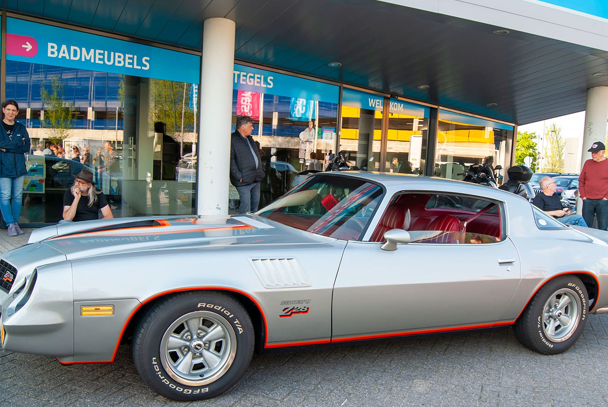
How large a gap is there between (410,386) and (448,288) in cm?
72

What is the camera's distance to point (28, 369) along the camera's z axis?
10.8 ft

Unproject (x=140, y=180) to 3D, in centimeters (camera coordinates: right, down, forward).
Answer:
(-311, -43, 963)

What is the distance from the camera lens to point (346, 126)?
40.7 feet

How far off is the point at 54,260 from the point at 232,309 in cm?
104

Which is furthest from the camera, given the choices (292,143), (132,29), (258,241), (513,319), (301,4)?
(292,143)

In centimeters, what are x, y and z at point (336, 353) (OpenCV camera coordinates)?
(26, 117, 388)

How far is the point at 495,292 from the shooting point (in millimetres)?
3719

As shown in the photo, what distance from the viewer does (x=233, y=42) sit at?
788 cm

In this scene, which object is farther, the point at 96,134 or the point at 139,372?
the point at 96,134

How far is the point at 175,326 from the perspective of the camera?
2.88 meters

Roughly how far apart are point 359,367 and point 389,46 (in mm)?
6691

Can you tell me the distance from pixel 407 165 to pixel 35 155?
9.74 m

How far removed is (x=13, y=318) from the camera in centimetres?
266

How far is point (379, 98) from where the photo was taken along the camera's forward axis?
13203 millimetres

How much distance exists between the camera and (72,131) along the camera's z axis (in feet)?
28.3

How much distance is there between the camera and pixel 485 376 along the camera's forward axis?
3.59 m

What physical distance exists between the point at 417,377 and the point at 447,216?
1.30 meters

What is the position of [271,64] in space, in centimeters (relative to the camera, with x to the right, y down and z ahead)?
(-67, -290, 1046)

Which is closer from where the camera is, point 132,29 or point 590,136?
point 132,29

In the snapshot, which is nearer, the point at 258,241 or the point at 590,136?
the point at 258,241

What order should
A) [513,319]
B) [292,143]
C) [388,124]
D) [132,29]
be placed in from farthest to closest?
[388,124], [292,143], [132,29], [513,319]

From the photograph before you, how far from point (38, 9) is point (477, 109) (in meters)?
12.5
